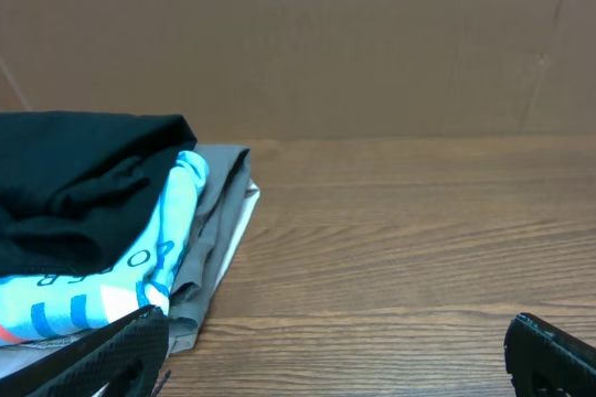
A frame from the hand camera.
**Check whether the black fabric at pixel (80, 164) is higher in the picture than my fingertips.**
yes

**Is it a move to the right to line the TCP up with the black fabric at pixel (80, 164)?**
no

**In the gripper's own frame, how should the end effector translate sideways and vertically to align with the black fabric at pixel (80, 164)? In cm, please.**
left 19.8 centimeters / down 2.3 centimeters

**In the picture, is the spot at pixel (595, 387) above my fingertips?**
no

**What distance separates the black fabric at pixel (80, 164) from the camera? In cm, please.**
27.0 centimeters

